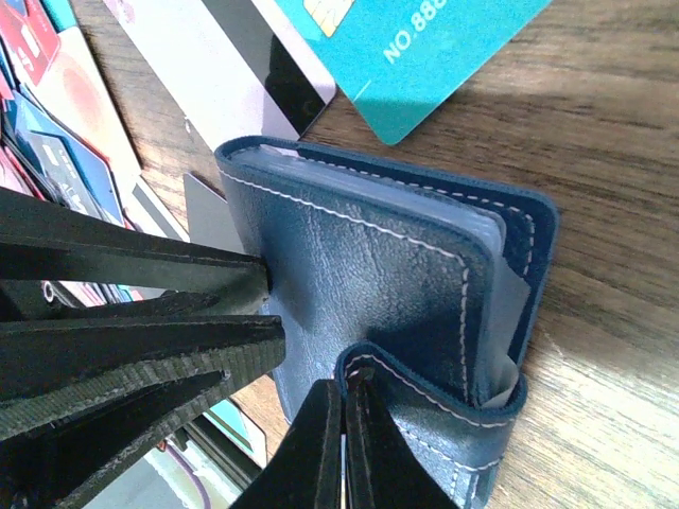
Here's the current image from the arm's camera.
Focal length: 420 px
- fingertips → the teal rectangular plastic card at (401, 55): 7 centimetres
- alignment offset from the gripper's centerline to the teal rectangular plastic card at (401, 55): right: 1 centimetre, up: 7 centimetres
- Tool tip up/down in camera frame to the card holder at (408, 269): up
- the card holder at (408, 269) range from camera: 7 centimetres
